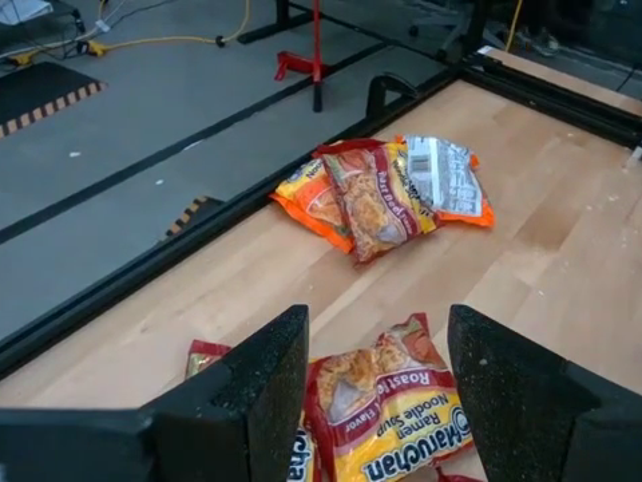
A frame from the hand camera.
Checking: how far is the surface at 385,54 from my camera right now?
2.75 m.
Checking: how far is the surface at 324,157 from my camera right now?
0.47 m.
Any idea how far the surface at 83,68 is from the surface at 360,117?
1.57 m.
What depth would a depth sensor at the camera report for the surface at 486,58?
0.78 m.
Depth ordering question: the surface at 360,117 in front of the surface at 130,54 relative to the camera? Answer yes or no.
Yes.
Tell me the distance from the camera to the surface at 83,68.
2.44 m.
